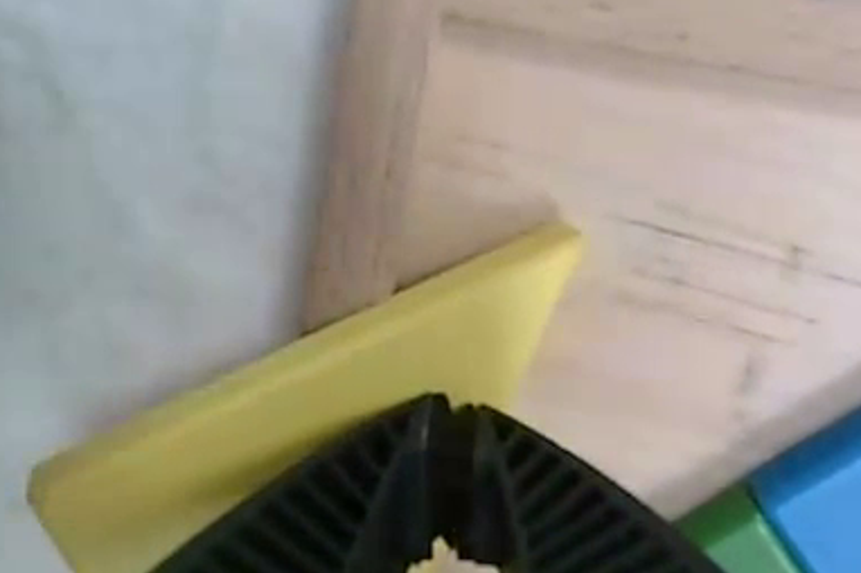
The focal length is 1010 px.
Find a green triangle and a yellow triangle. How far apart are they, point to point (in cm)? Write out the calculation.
Green triangle: pixel (726, 529), depth: about 12.8 cm
Yellow triangle: pixel (136, 490), depth: about 11.6 cm
Offset across the image: about 7.0 cm
Depth offset = 12.8 - 11.6 = 1.2 cm
Total distance = sqrt(offset across the image^2 + depth offset^2) = sqrt(7.0^2 + 1.2^2) = 7.1 cm
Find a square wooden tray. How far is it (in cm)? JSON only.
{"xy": [817, 186], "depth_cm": 12.1}
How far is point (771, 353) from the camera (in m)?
0.127
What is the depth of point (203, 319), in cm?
12.7
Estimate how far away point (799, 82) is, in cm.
11.3
